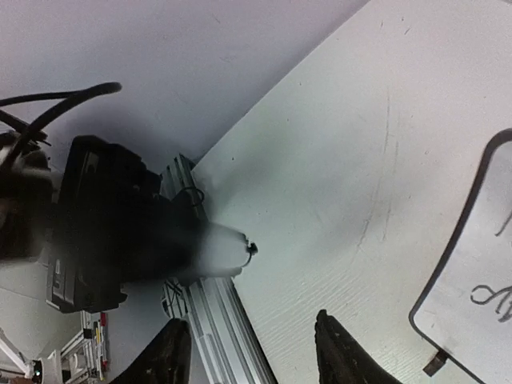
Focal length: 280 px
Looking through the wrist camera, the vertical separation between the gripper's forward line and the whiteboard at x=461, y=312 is 0.063 m down.
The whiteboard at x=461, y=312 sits 0.156 m from the camera.
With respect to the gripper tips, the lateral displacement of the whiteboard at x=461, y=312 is 0.160 m to the right.
